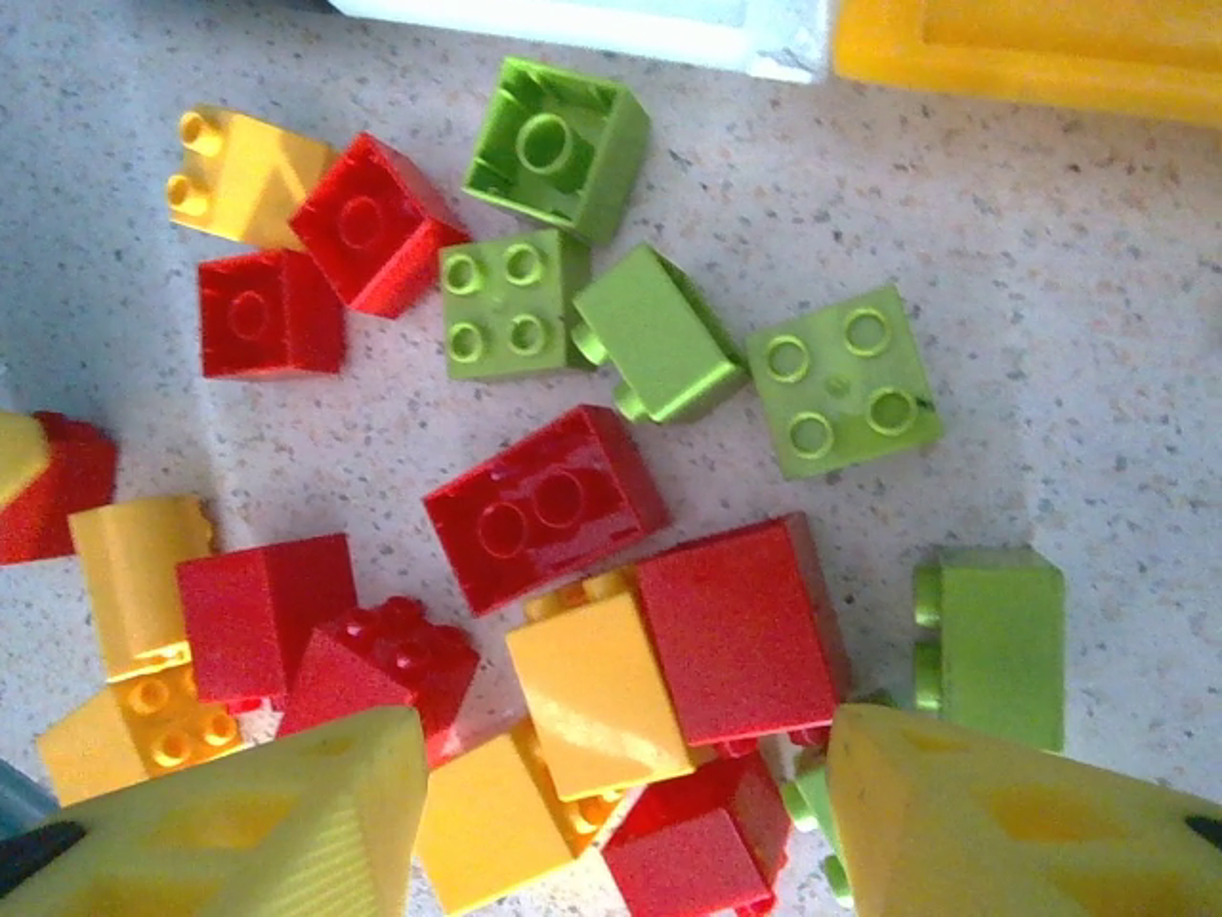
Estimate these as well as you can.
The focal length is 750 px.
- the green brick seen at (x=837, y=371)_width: 31 mm
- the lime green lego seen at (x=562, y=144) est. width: 36 mm
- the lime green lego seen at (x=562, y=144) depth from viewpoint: 174 mm
